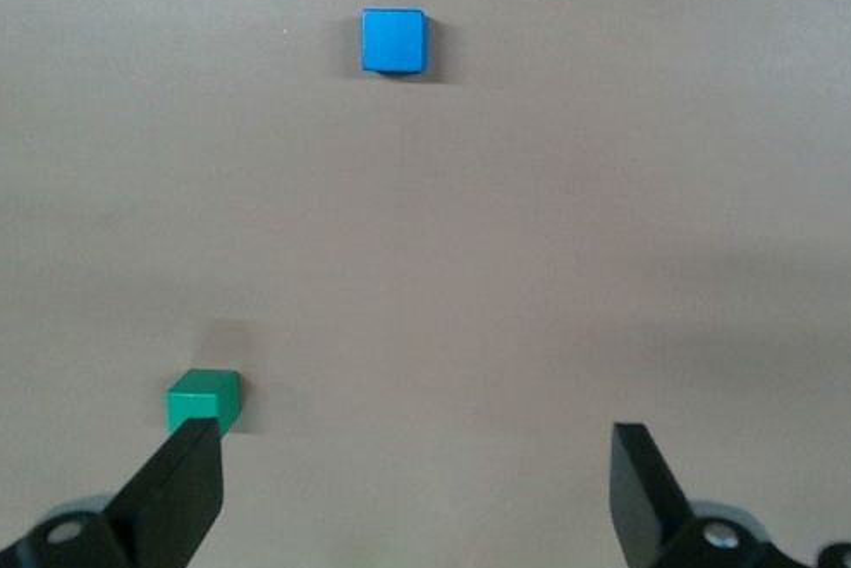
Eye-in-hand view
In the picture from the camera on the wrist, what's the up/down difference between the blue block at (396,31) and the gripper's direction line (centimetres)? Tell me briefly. The blue block at (396,31) is 14.8 cm up.
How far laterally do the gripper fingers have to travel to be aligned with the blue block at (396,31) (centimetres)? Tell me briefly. Around 4.2 cm left.
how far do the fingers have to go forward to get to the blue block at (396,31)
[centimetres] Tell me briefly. 38.9 cm.
